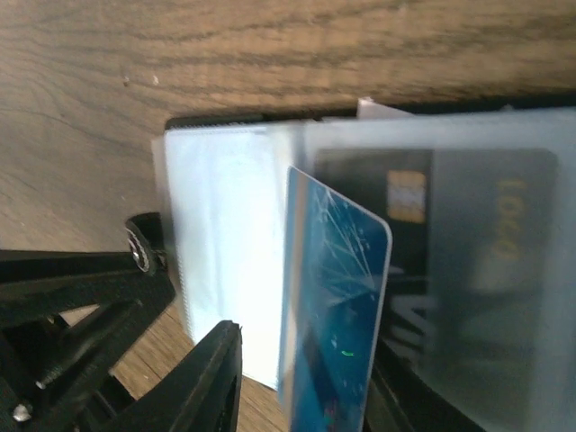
(1) Could you estimate how far the surface at column 226, row 38 is from the camera (mm)?
Solution: About 121 millimeters
(2) Given the surface at column 211, row 105 and the surface at column 35, row 211, return the one closer to the camera.
Solution: The surface at column 211, row 105
(3) Compared with the surface at column 240, row 250, is the surface at column 341, row 290 closer to the camera?
Solution: Yes
(4) How far into the scene is the surface at column 518, row 86, counting from the camera (mm)?
Solution: About 72 millimeters
(5) Please report the distance between the lens and the surface at column 443, row 104. (Unit: mm)
Solution: About 81 millimeters
(6) Give me the direct distance from the surface at column 443, row 104 to the surface at column 240, row 250. (Unit: mm)
Solution: About 81 millimeters
